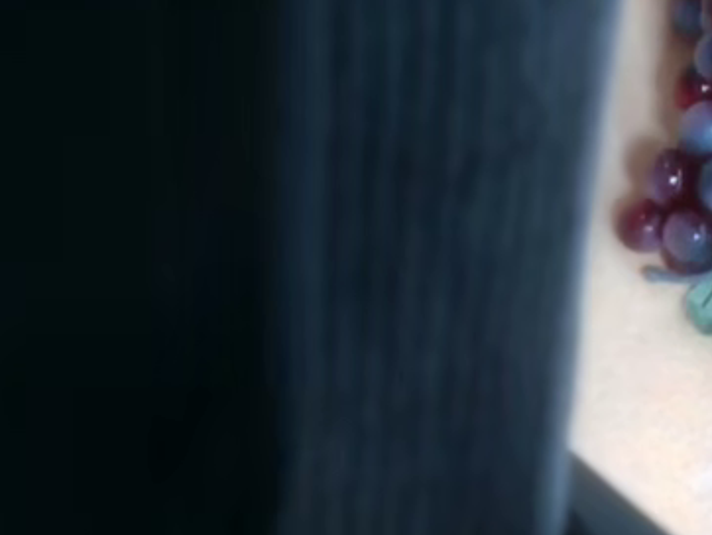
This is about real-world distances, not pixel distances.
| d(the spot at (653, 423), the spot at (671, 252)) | 5.5 cm |
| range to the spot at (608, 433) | 33.9 cm |
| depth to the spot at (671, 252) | 31.0 cm |
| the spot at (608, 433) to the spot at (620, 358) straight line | 2.1 cm |
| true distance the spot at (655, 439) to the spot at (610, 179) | 7.5 cm |
